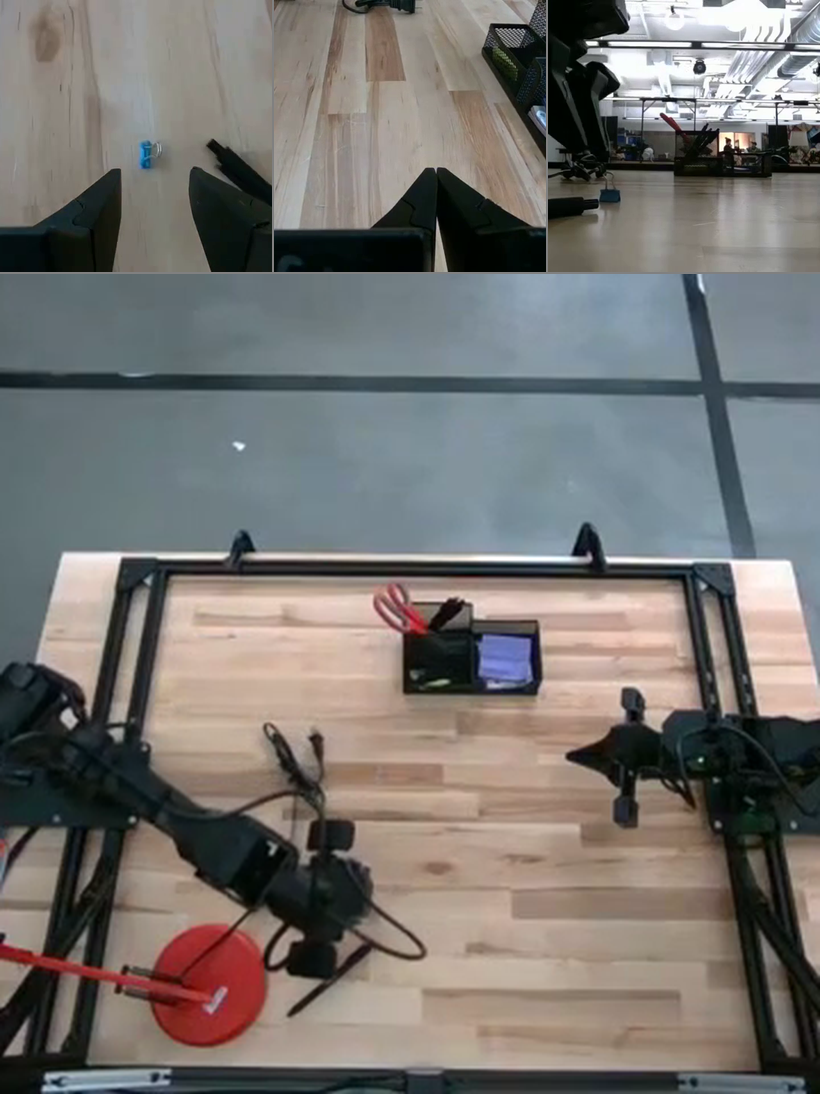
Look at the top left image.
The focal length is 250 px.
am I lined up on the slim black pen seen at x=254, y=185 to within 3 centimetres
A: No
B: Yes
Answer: A: No
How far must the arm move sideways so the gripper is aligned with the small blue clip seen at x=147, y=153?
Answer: 0.4 centimetres to the left
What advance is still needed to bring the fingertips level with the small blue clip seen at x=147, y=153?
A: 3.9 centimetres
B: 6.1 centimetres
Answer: A: 3.9 centimetres
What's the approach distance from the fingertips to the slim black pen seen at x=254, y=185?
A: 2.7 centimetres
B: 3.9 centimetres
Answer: A: 2.7 centimetres
